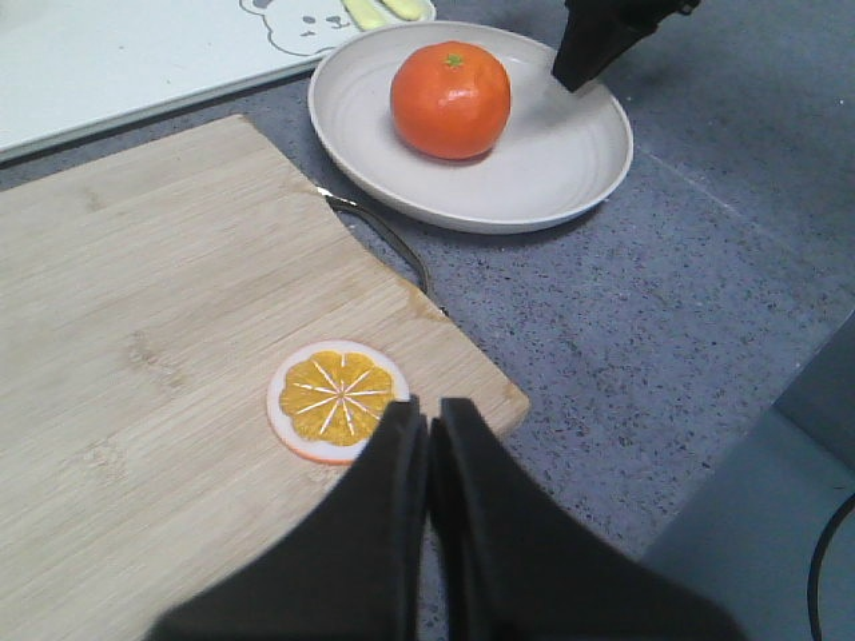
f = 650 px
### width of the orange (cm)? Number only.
7.0

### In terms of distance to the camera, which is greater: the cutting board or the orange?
orange

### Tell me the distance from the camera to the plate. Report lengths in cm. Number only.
41.8

